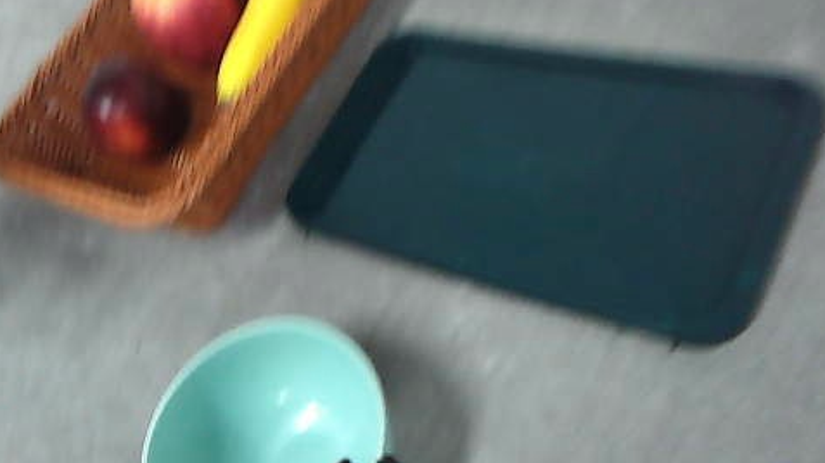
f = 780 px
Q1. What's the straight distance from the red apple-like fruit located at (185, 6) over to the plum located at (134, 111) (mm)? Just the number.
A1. 82

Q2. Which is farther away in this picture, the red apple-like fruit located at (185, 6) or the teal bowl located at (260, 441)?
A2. red apple-like fruit

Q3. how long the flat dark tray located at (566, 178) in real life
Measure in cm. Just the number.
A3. 27.0

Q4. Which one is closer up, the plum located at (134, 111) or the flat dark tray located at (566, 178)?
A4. flat dark tray

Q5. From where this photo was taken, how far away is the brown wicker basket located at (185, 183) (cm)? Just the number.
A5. 43.9

